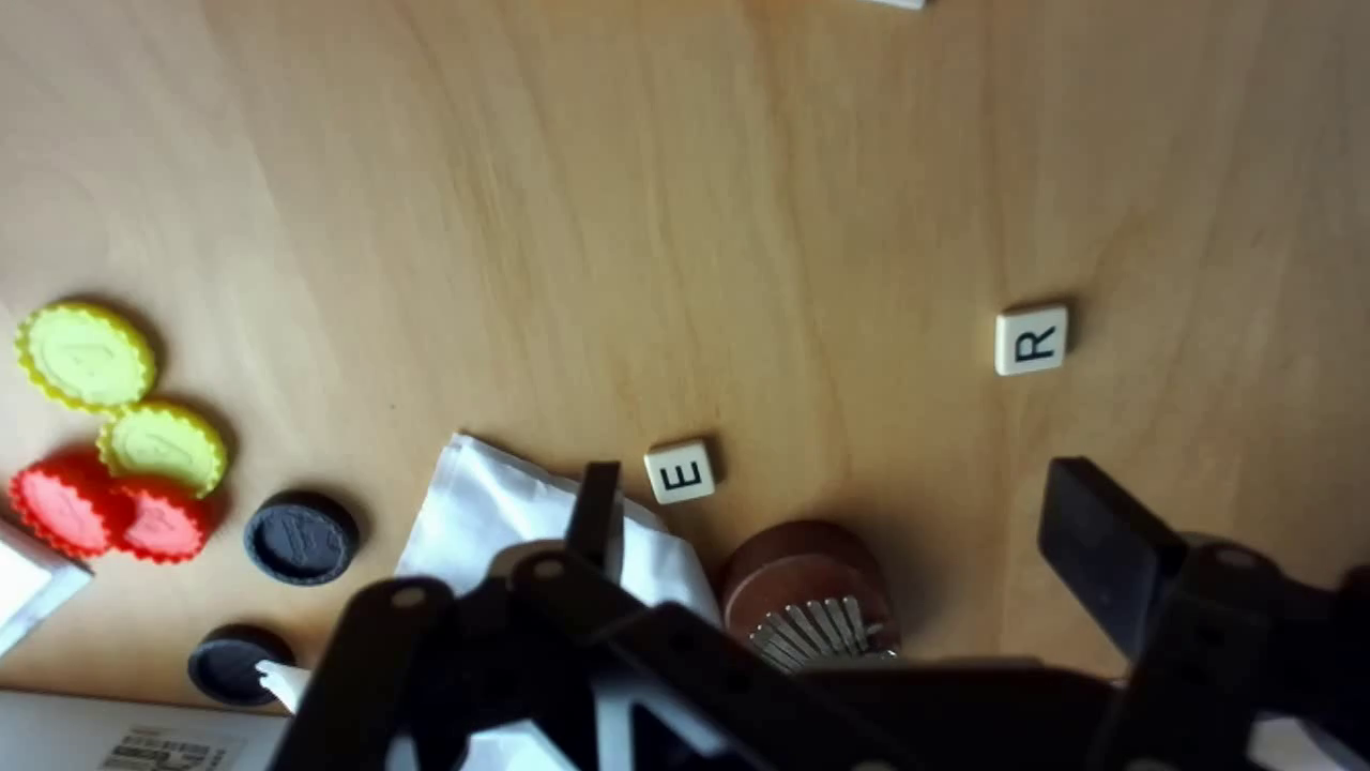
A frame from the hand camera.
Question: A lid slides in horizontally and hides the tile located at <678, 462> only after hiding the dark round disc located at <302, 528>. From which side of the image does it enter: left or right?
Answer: left

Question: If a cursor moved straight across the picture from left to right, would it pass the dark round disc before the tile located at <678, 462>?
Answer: yes

